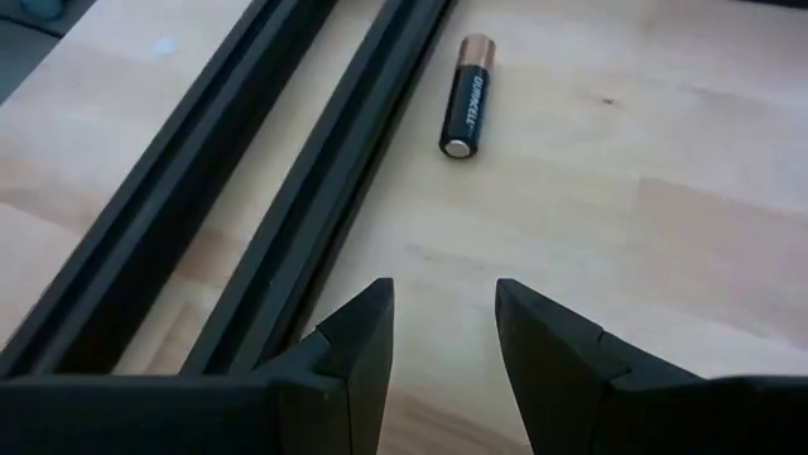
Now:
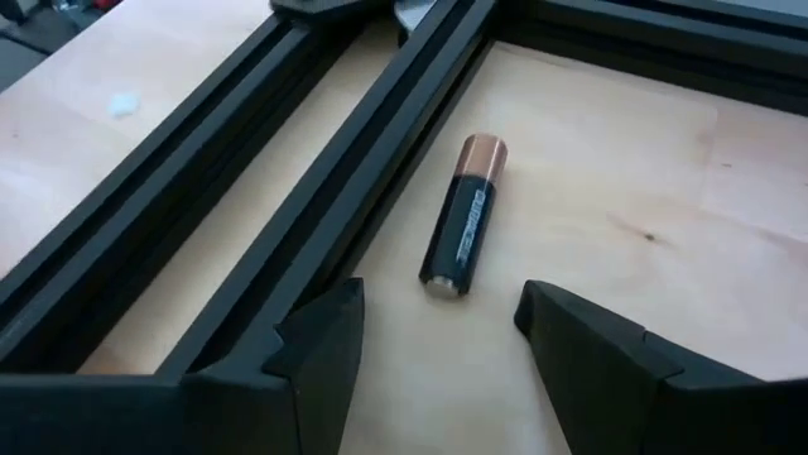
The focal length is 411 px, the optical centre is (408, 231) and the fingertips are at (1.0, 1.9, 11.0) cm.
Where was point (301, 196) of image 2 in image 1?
[335, 107]
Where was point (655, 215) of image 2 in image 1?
[610, 87]
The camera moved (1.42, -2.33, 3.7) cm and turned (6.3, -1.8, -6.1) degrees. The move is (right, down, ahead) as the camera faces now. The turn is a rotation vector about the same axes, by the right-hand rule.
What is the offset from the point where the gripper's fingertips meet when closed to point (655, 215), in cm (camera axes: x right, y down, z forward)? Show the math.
Same point in image 1: (610, 87)
Lens distortion: small
With the camera's turn undone = (610, 87) rotated by (-6.3, 1.8, 6.1) degrees = (632, 156)
Shift in y = 156 − 215 = -59 px
Pixels from centre = 156 − 231 = -75 px
Depth = (focal length × move down − pixels from centre × move ahead) ÷ shift = (411 × (-2.33) − (-75) × 3.7) ÷ (-59) = (-957.63 − (-277.5)) ÷ (-59) = -680.13 ÷ (-59) = 11.5 cm
Right of the camera = (x − centre x) × depth ÷ focal length = (655 − 408) × 11.5 ÷ 411 = 6.9 cm
Down from the camera = (y − centre y) × depth ÷ focal length = (215 − 231) × 11.5 ÷ 411 = -0.4 cm
Offset = (right, down, depth) − fingertips = (6.9, -0.4, 11.5) − (1.0, 1.9, 11.0) = (5.9, -2.3, 0.5) cm
Would the fingertips close on that exact spot? no
